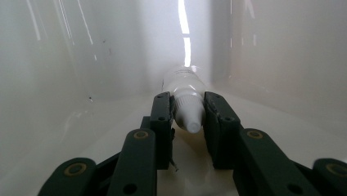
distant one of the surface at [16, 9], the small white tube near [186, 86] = the surface at [16, 9]
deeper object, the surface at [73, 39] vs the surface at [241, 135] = the surface at [73, 39]
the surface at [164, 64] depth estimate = 17 cm
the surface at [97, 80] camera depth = 17 cm
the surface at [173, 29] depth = 17 cm
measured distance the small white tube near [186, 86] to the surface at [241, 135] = 5 cm
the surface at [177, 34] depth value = 17 cm
